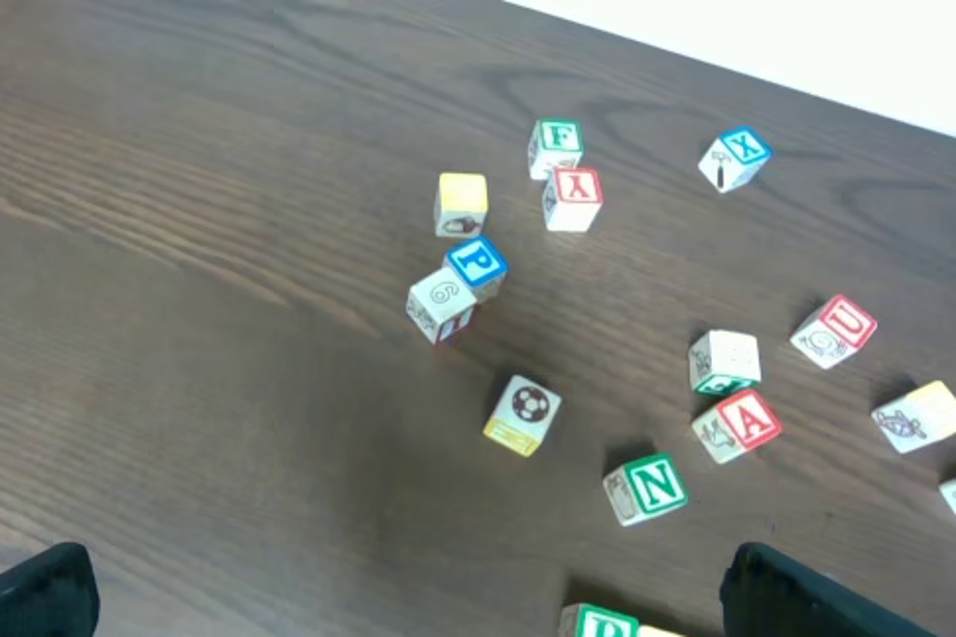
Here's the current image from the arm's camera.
- Placing a thin print of this photo face down on a lightbox and looking down through the paper, which side would the plain-sided block located at (923, 417) appear on: right or left?
= left
- After the wrist spins the camera half a turn around its viewing axis, where would the plain-sided block located at (923, 417) be relative to the pale block located at (525, 413): right or left?
= left
